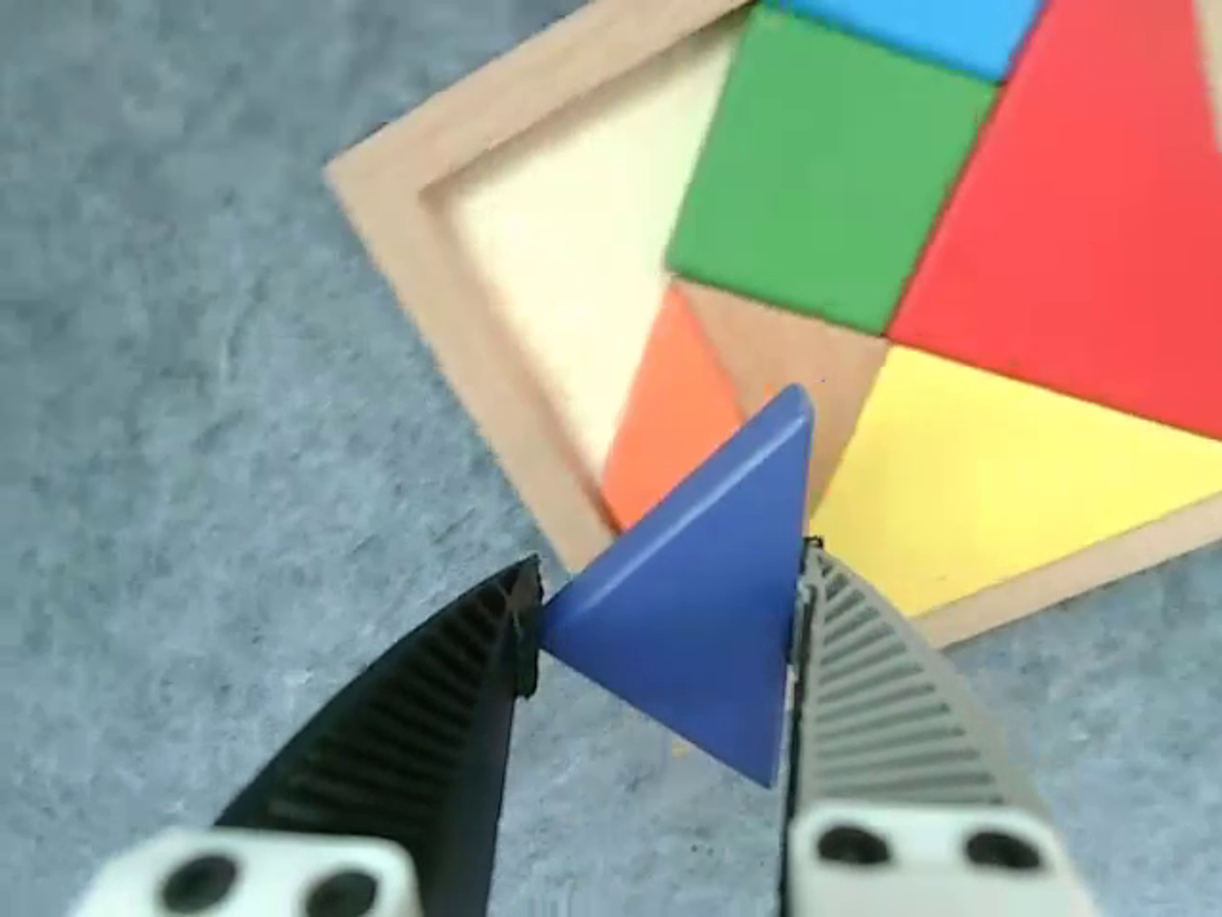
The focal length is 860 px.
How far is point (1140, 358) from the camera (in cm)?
13.1
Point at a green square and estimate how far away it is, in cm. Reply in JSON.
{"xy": [831, 163], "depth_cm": 12.0}
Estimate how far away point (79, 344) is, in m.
0.14
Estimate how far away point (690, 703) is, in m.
0.13
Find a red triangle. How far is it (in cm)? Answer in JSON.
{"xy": [1096, 266], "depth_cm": 12.6}
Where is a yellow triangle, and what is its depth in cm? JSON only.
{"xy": [1014, 480], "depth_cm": 14.0}
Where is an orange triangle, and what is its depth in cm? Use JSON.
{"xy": [671, 413], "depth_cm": 13.9}
